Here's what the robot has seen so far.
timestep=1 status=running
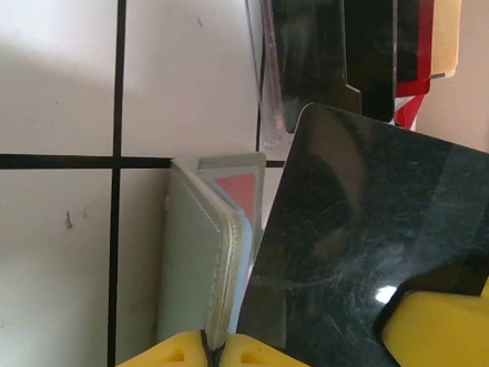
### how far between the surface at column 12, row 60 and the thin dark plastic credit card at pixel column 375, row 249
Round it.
around 10cm

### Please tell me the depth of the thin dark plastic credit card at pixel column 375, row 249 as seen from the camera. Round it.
around 10cm

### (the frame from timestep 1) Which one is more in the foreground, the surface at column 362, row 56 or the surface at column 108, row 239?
the surface at column 108, row 239

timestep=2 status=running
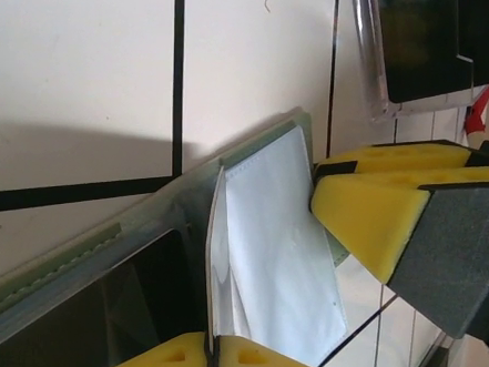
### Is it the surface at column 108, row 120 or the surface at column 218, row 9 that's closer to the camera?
the surface at column 108, row 120

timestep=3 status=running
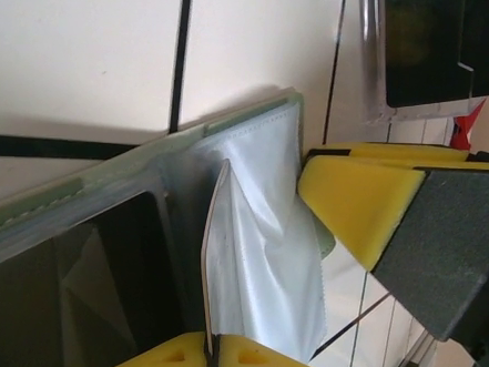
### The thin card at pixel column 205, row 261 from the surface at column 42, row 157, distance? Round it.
around 5cm

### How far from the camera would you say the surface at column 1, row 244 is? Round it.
around 8cm

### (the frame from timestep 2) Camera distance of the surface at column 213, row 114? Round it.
around 13cm

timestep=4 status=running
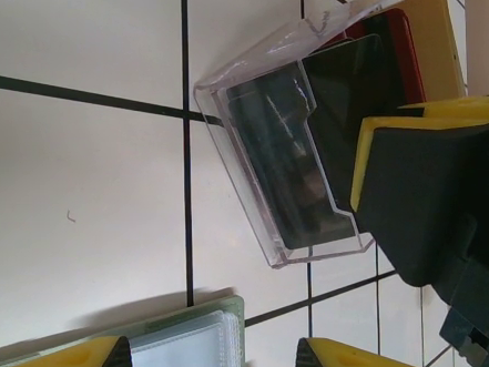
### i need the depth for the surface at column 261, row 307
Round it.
around 23cm

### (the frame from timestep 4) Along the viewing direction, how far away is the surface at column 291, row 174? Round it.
around 20cm

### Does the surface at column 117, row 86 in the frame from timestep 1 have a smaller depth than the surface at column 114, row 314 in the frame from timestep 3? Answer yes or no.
no

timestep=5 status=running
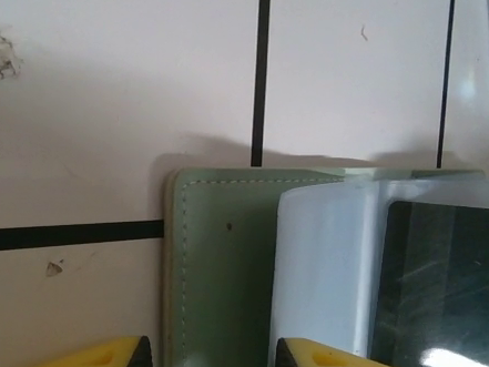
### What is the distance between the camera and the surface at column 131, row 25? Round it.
around 9cm

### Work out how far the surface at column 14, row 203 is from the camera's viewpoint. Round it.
around 8cm

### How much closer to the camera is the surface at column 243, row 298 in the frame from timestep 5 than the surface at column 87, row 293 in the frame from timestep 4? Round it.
4cm

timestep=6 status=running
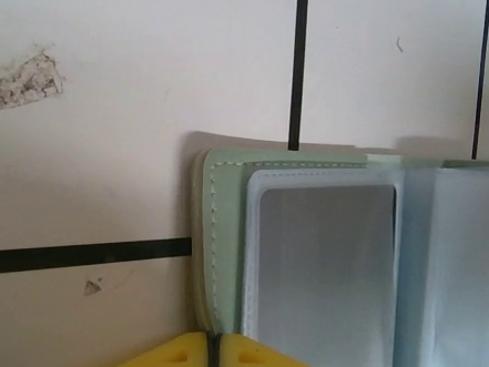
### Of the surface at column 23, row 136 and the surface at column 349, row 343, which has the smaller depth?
the surface at column 23, row 136

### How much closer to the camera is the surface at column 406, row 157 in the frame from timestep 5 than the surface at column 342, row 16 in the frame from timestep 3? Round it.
3cm

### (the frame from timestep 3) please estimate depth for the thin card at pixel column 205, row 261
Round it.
around 11cm

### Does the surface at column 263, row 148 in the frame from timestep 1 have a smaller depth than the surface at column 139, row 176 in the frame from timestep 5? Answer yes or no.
no

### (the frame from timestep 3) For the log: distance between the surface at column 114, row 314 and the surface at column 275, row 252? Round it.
around 7cm

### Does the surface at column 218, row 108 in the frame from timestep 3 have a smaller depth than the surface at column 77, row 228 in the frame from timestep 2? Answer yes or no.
no

